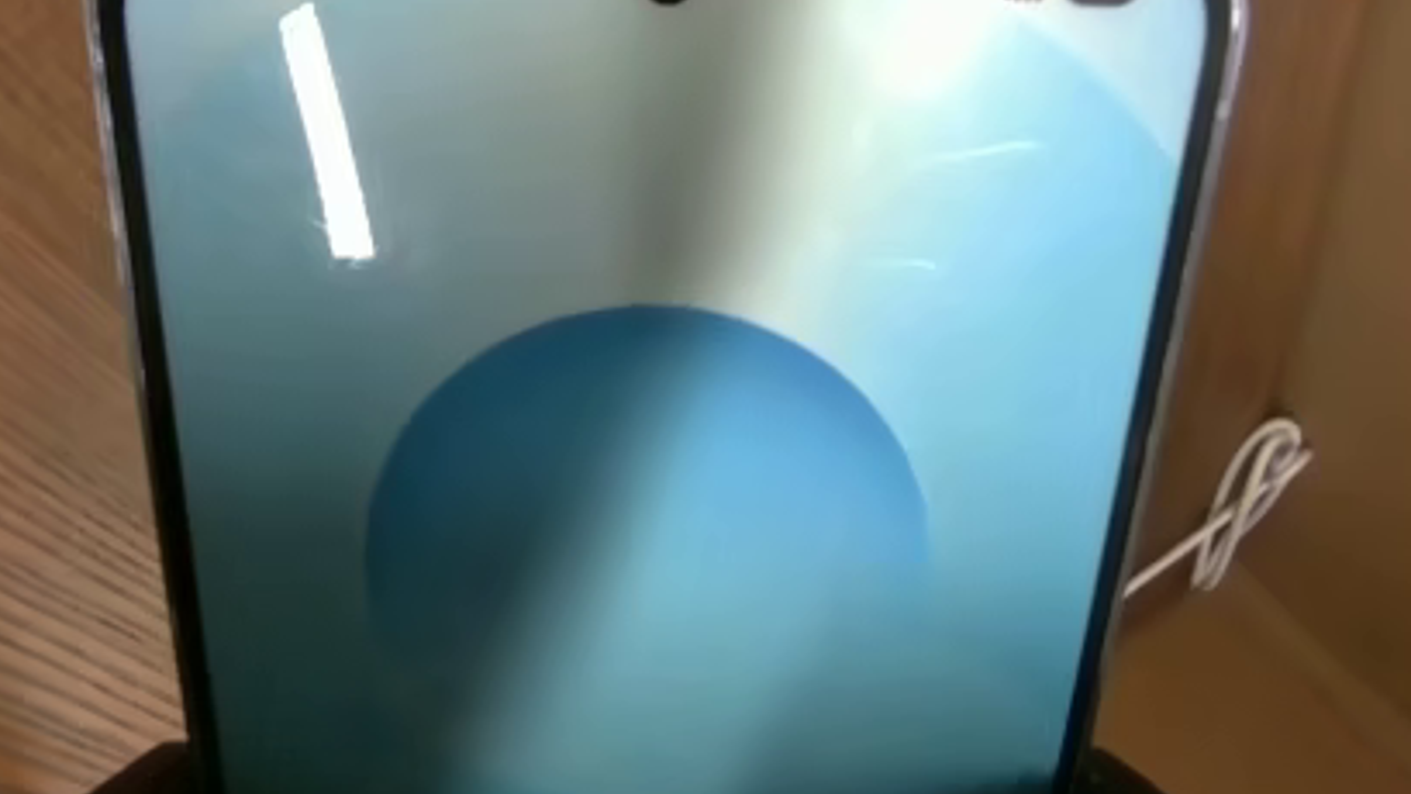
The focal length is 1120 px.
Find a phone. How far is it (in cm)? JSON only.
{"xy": [657, 184], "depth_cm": 7.1}
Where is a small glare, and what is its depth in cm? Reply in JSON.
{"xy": [350, 243], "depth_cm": 7.3}
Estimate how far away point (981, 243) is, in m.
0.073
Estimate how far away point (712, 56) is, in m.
0.069
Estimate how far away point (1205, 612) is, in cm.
92.4
